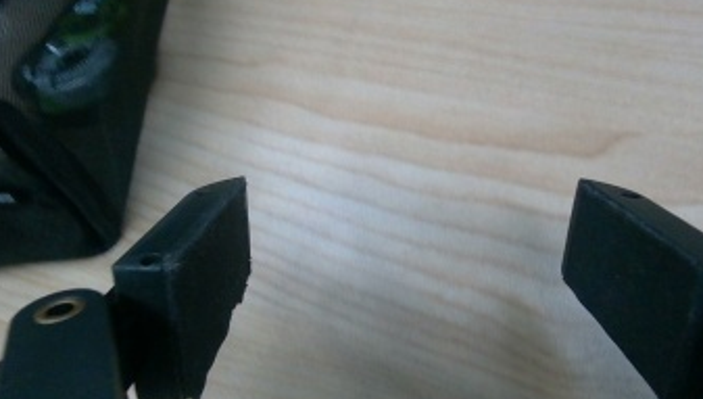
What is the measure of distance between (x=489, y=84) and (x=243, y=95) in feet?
0.299

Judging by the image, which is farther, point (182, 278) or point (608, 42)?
point (608, 42)

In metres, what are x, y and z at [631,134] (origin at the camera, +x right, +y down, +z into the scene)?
(0.088, -0.020, 0.139)

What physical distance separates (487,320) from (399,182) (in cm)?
4.8

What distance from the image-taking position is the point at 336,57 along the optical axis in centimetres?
17.6

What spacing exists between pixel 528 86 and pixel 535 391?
0.324ft

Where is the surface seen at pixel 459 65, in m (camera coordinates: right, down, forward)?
(0.040, -0.049, 0.165)

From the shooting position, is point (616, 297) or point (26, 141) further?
point (26, 141)

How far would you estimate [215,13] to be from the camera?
0.668ft

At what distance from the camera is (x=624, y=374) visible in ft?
0.349

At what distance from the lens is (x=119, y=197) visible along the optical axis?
0.142m

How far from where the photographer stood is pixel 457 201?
136 millimetres

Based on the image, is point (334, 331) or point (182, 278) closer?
point (182, 278)

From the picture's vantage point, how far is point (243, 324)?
0.126 metres

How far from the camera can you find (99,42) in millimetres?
127

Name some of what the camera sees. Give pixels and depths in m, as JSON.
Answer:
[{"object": "pouch", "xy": [15, 95], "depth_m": 0.107}]

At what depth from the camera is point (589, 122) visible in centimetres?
14.4

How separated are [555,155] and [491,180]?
2.2 cm
